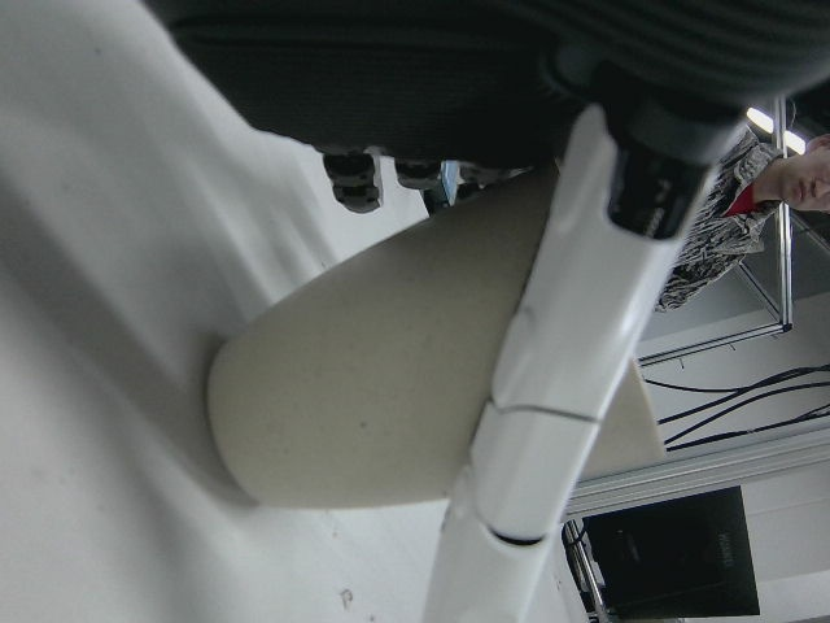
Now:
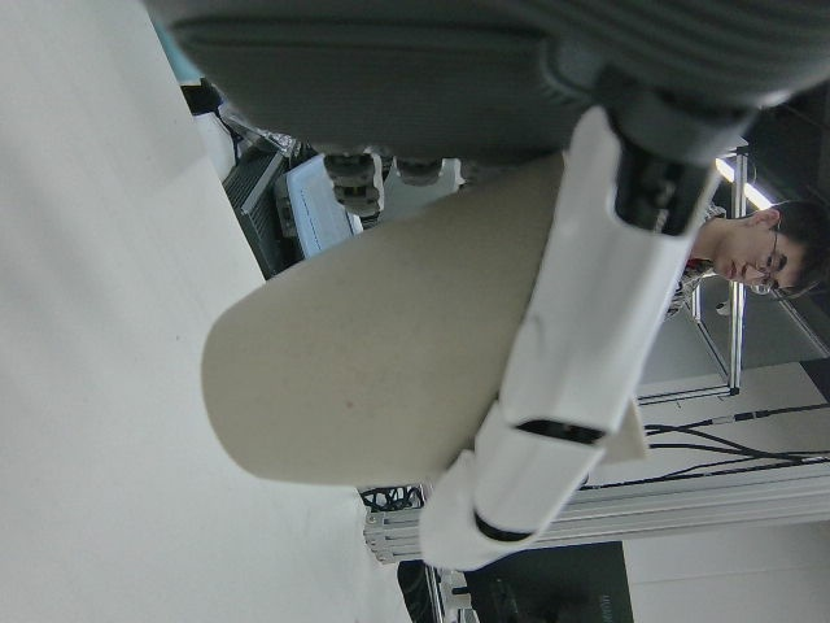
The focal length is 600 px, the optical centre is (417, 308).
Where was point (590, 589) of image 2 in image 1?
[710, 529]
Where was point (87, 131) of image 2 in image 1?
hidden
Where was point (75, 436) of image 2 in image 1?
hidden
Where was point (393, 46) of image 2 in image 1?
on the gripper
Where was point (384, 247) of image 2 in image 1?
moved
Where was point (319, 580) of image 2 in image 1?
hidden
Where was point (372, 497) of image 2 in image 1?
hidden
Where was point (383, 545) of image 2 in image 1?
hidden
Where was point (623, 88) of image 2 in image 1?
on the gripper
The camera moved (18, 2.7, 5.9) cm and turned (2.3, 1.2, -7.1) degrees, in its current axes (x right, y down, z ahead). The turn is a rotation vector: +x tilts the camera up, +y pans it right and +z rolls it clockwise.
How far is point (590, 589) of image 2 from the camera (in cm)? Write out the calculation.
Same point in image 1: (710, 529)
Lens distortion: small
With the camera's turn undone = (710, 529) rotated by (-2.3, -1.2, 7.1) degrees = (668, 589)
Shift in x = 668 − 590 = 78 px
Pixels from centre = 668 − 417 = 251 px
Depth = (focal length × move right − pixels from centre × move ahead) ÷ shift = (600 × 18 − 251 × 5.9) ÷ 78 = (10800 − 1480.9) ÷ 78 = 9319.1 ÷ 78 = 119.5 cm
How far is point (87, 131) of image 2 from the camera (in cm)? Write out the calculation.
Same point in image 1: hidden, so can't triangulate
Estimated depth ≈ 37.8 cm
